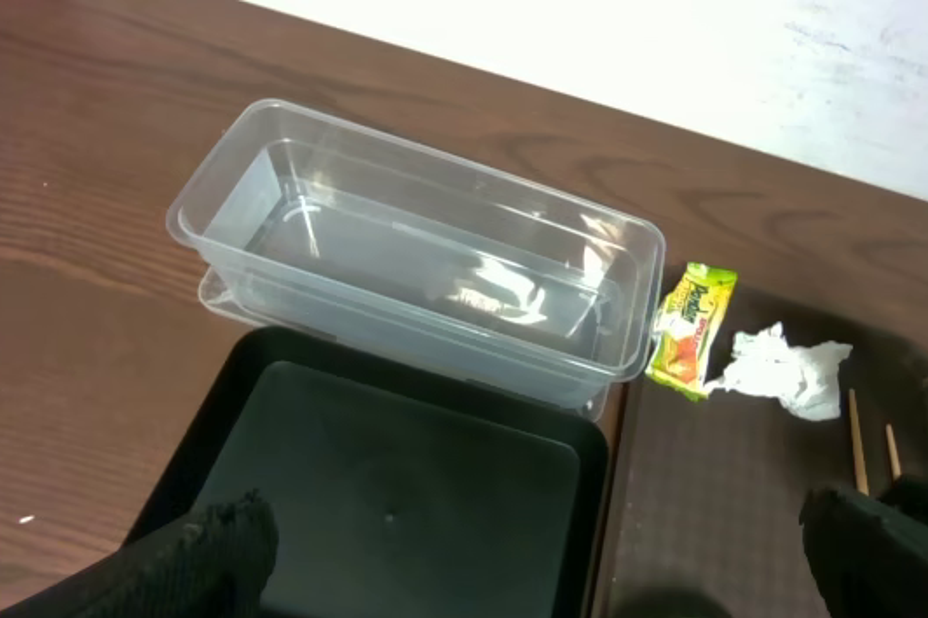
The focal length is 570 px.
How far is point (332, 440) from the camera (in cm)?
40.2
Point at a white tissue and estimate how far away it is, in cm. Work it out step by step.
Pixel: (782, 372)
Opposite edges: (733, 355), (838, 384)
Size in the image = √((838 - 733)² + (384 - 355)²) = 109 px
True size ≈ 9.1 cm
Distance = focal length · true size / size in the image = 570 · 9.1 / 109 = 47.6 cm
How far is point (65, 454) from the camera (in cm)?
36.9
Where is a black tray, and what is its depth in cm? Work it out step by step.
Pixel: (429, 479)
Opposite edges: (177, 447), (587, 570)
Size in the image = √((587 - 177)² + (570 - 447)²) = 428 px
True size ≈ 27.5 cm
Distance = focal length · true size / size in the image = 570 · 27.5 / 428 = 36.6 cm
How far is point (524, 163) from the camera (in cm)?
56.4
